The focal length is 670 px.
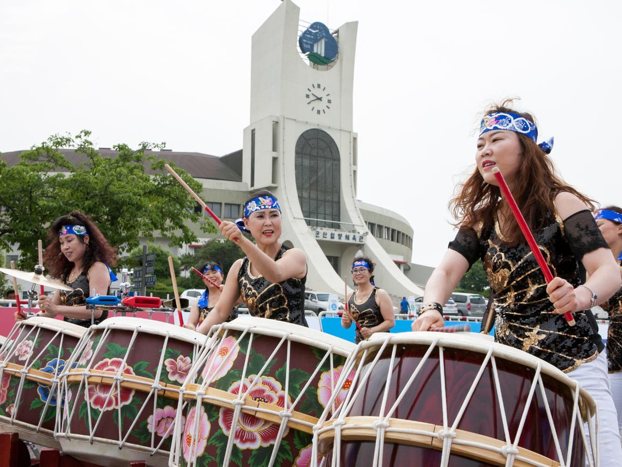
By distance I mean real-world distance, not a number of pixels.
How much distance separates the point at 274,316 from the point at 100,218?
18.1 m

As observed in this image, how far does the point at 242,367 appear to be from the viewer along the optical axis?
3.00 meters

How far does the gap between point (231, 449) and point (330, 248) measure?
5839 centimetres

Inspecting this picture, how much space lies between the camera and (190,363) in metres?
3.81

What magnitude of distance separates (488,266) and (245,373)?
3.77ft

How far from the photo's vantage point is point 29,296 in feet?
18.7

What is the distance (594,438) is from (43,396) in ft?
11.2

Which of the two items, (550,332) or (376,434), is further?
(550,332)

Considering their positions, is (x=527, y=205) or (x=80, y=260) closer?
(x=527, y=205)

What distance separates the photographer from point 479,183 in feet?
10.2

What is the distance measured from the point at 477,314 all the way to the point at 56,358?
3134 centimetres

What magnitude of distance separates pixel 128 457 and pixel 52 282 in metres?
1.91

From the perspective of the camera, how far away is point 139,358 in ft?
12.4

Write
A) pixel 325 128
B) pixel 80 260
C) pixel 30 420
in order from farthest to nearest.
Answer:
pixel 325 128 > pixel 80 260 > pixel 30 420

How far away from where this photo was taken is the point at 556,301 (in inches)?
90.8

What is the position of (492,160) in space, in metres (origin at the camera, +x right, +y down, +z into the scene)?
(0.77, -0.31, 2.86)

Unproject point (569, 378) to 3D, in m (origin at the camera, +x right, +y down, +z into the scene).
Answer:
(0.85, 0.48, 2.22)

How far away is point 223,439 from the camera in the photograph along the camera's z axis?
2.91m

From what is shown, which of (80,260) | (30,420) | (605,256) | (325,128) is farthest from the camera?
(325,128)

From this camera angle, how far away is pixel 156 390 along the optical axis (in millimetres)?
3746

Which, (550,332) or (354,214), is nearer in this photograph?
(550,332)

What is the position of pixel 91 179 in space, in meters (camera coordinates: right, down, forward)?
(-6.72, -1.66, 20.63)

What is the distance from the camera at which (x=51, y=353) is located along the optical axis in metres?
4.46
